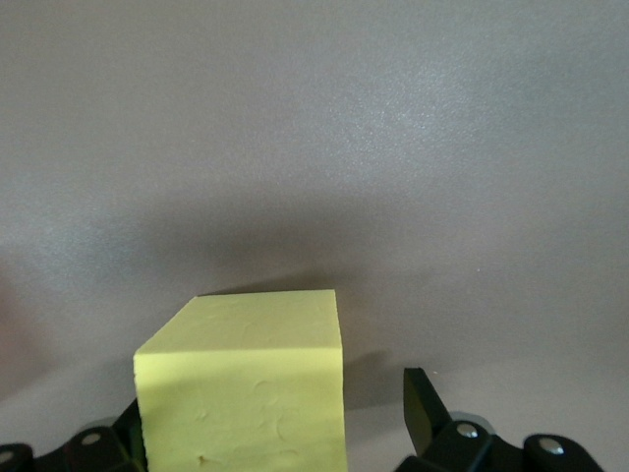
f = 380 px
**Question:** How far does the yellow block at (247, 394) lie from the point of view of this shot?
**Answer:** 0.108 metres

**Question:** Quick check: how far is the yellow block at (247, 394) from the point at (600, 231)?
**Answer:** 0.156 metres

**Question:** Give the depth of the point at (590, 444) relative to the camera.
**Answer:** 0.174 metres

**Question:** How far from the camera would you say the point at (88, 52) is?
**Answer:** 0.152 metres

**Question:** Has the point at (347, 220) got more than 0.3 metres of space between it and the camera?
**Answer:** No

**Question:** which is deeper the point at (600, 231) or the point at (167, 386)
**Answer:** The point at (600, 231)

